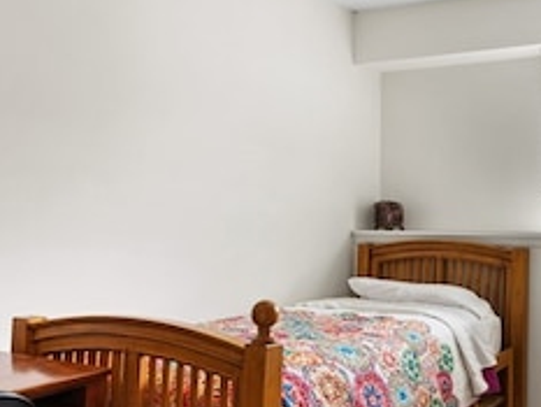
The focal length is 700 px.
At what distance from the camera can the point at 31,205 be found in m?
2.68

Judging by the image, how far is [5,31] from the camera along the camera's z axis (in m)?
2.61

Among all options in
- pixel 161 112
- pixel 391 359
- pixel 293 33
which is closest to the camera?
pixel 391 359

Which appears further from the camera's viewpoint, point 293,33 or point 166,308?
point 293,33

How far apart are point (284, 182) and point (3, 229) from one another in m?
1.42

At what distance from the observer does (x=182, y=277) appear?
3157 millimetres

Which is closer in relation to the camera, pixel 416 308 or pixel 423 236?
pixel 416 308

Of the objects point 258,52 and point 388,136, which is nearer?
point 258,52

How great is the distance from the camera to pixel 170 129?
123 inches

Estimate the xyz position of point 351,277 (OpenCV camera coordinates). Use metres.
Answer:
(0.48, 0.43, 4.04)

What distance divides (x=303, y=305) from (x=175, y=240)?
69 cm

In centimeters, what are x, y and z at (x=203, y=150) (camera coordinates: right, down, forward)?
(-27, -23, 325)

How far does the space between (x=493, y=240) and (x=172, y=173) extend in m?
1.66

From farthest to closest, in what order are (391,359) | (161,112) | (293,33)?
1. (293,33)
2. (161,112)
3. (391,359)

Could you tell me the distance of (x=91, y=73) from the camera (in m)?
2.85

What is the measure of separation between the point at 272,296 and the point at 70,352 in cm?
134

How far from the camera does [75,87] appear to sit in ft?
9.21

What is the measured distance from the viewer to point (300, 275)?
376cm

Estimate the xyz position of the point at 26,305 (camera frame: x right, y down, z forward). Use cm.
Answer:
(-79, 35, 267)

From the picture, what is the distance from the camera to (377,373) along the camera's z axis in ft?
8.00

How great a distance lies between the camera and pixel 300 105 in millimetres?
3749

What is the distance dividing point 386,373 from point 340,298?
4.26 feet

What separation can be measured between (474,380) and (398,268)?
1042 mm
